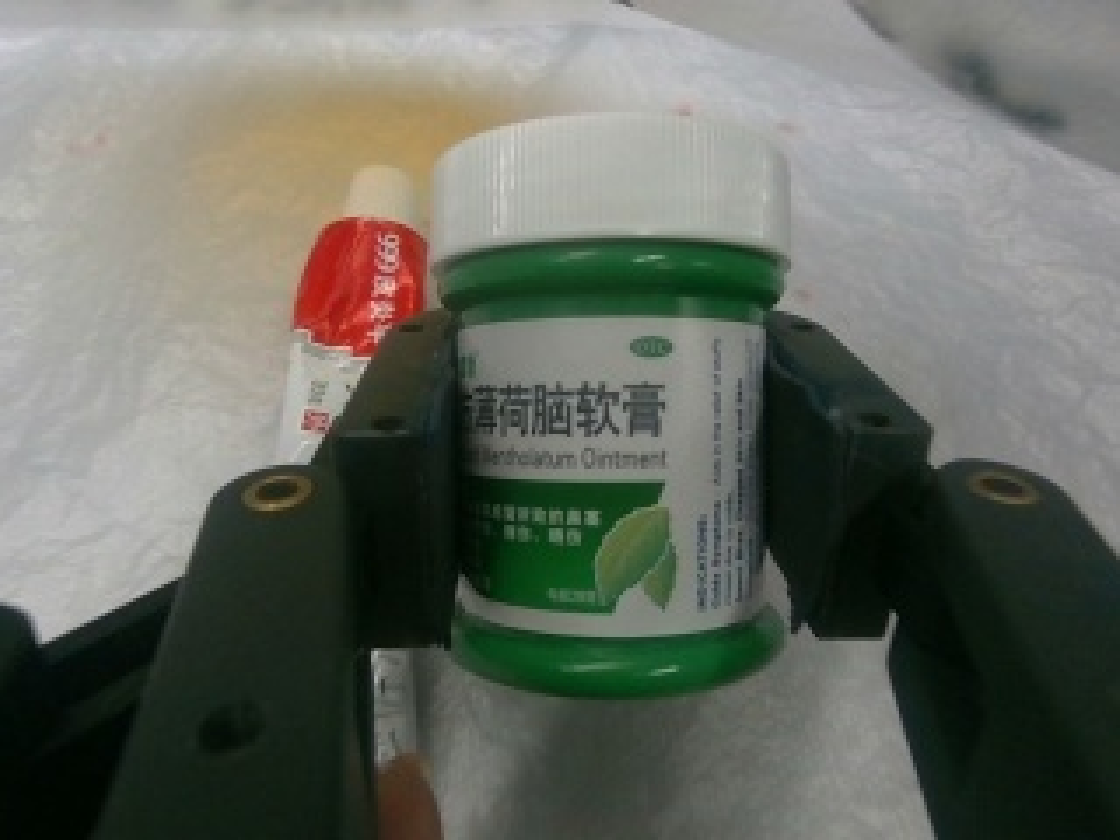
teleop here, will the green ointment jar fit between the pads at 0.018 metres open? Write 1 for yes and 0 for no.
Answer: 0
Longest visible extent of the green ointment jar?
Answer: It's about 0.063 metres long.
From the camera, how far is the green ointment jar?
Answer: Roughly 0.080 metres from the viewpoint.
